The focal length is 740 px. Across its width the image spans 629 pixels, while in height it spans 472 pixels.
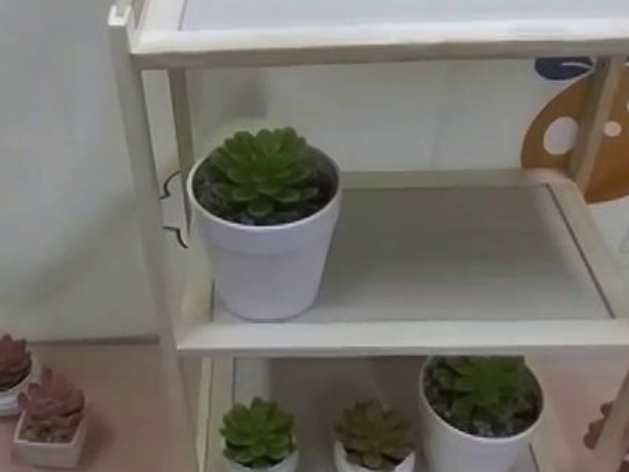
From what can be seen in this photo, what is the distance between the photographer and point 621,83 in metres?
0.547

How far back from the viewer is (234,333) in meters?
0.456

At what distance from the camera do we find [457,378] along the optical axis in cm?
54.9

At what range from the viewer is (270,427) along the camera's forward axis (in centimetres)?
55.7

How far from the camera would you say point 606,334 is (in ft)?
1.541

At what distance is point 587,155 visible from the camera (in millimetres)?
573

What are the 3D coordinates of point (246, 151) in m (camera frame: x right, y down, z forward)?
(-0.038, -0.046, 0.406)

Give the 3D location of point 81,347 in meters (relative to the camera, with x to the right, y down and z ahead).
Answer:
(-0.230, 0.110, 0.711)

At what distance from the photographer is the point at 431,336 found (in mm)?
467

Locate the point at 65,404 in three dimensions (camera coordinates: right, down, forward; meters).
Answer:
(-0.203, 0.137, 0.588)

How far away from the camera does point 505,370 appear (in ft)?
1.785

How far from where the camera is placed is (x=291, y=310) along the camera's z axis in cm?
46.7

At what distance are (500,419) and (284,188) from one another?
0.844 ft
